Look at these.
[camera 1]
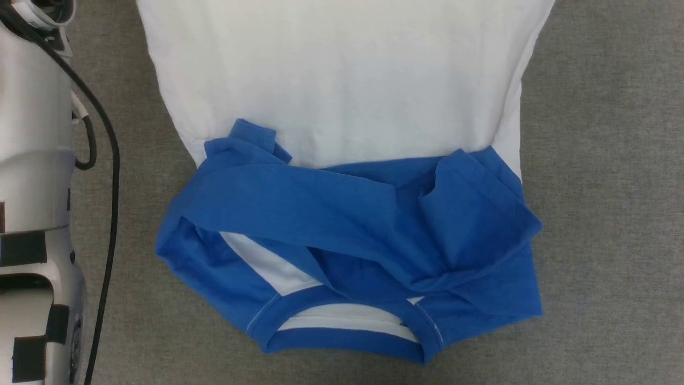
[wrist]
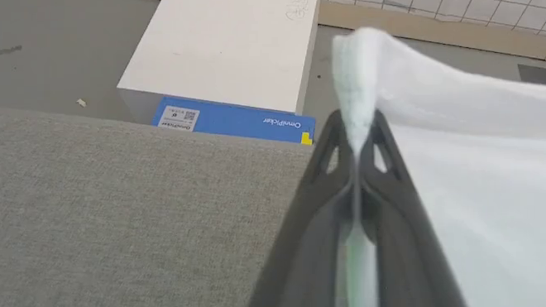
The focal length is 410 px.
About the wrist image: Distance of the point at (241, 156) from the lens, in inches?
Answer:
10.1
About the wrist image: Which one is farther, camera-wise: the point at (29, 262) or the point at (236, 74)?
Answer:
point at (236, 74)
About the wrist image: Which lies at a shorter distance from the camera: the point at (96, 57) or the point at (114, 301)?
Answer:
point at (114, 301)
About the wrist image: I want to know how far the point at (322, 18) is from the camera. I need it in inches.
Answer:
29.8
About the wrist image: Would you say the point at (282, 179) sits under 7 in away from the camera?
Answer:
No
